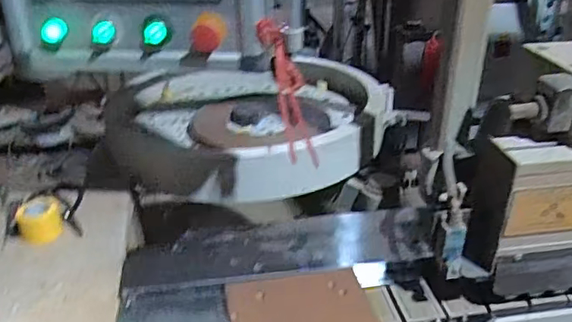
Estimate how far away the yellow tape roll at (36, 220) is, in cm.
91.3
